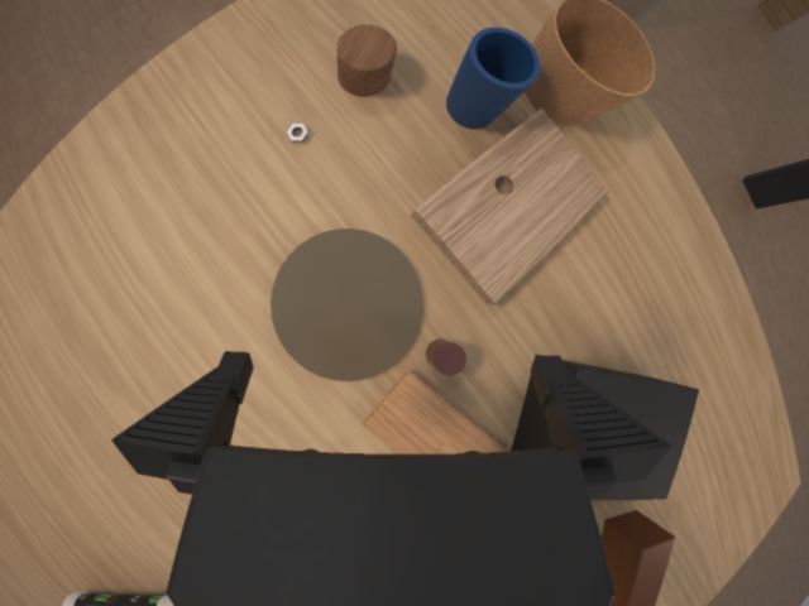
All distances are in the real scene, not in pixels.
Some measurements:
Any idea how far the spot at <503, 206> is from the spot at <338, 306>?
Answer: 13 centimetres
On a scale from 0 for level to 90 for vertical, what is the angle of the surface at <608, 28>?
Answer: 87 degrees
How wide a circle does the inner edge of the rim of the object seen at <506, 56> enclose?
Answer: 4 centimetres
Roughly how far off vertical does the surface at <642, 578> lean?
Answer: 89 degrees
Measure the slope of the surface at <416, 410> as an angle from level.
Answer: 0 degrees
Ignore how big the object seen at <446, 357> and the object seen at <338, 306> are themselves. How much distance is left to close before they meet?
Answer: 1 centimetre
